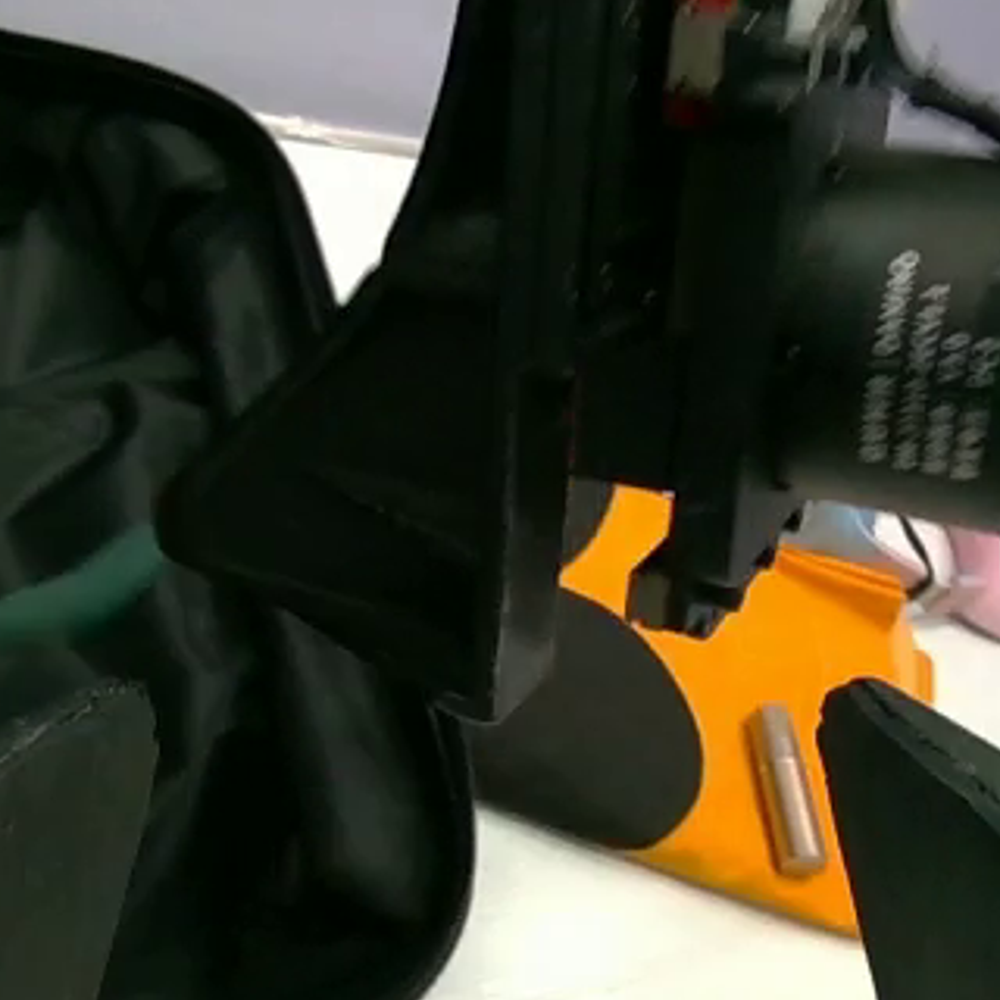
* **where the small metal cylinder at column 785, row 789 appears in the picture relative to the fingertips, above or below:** Below.
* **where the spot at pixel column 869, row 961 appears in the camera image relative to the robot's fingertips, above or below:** Below.
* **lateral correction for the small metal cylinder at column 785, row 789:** Right.
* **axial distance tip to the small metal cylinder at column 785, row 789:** 6.8 inches.
